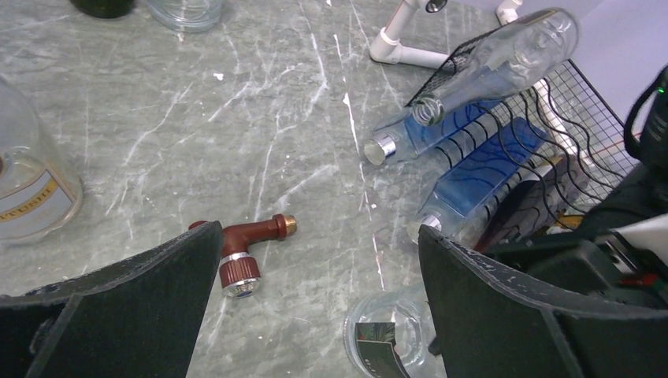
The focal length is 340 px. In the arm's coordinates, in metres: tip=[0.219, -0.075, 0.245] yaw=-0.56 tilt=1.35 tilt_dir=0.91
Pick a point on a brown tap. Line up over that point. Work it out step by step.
Brown tap: pixel (239, 269)
Where the gripper would land: (242, 296)
Offset right in the picture ~ -0.008 m
Offset up in the picture ~ 0.022 m
Picture right, in the arm's axes = (cos(yaw), sin(yaw)) = (cos(-0.56), sin(-0.56)) = (0.847, -0.531)
Picture up, in the arm's axes = (-sin(yaw), cos(yaw)) = (0.531, 0.847)
Move = offset right * picture right + offset up * picture up = -0.008 * (0.847, -0.531) + 0.022 * (0.531, 0.847) = (0.005, 0.023) m
Goal = tip + move = (0.219, -0.075) + (0.005, 0.023) = (0.224, -0.052) m
Length of the move = sqrt(0.005**2 + 0.023**2) = 0.024 m
Lined up before the move (within 0.02 m)? 0.024 >= 0.02, so no
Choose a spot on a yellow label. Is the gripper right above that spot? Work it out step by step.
Yellow label: pixel (45, 193)
Where the gripper would land: (242, 296)
Offset right in the picture ~ -0.161 m
Offset up in the picture ~ 0.057 m
Picture right, in the arm's axes = (cos(yaw), sin(yaw)) = (cos(-0.56), sin(-0.56)) = (0.847, -0.531)
Picture up, in the arm's axes = (-sin(yaw), cos(yaw)) = (0.531, 0.847)
Move = offset right * picture right + offset up * picture up = -0.161 * (0.847, -0.531) + 0.057 * (0.531, 0.847) = (-0.106, 0.134) m
Goal = tip + move = (0.219, -0.075) + (-0.106, 0.134) = (0.113, 0.059) m
Length of the move = sqrt((-0.106)**2 + 0.134**2) = 0.171 m
Lined up (within 0.02 m)? 0.171 >= 0.02, so no
